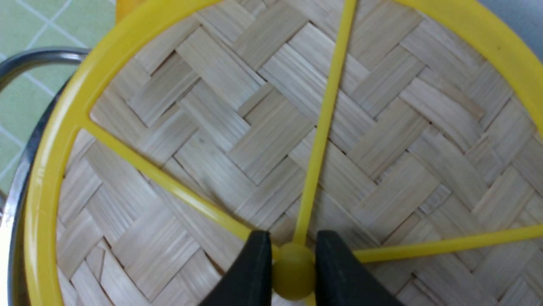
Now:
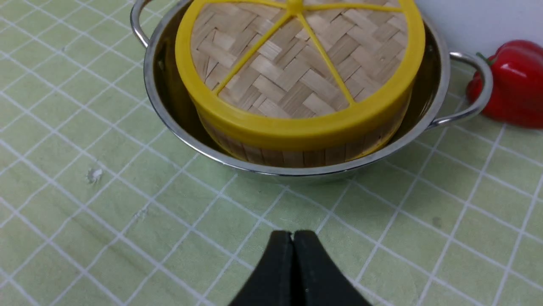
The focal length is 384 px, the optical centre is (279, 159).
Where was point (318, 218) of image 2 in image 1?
out of view
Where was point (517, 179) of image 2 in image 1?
out of view
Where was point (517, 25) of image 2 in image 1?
out of view
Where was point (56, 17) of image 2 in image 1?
out of view
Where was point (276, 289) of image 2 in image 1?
on the gripper
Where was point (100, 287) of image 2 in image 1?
out of view
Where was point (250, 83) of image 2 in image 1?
out of view
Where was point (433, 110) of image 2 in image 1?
out of view
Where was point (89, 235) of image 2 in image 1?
out of view
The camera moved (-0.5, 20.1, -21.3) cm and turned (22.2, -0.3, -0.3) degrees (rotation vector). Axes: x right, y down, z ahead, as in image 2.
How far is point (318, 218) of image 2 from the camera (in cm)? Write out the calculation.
In image 1: out of view, so can't triangulate
Depth by eye ~ 35.4 cm
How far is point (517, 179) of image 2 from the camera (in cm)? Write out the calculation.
In image 1: out of view, so can't triangulate
Depth by eye ~ 37.0 cm
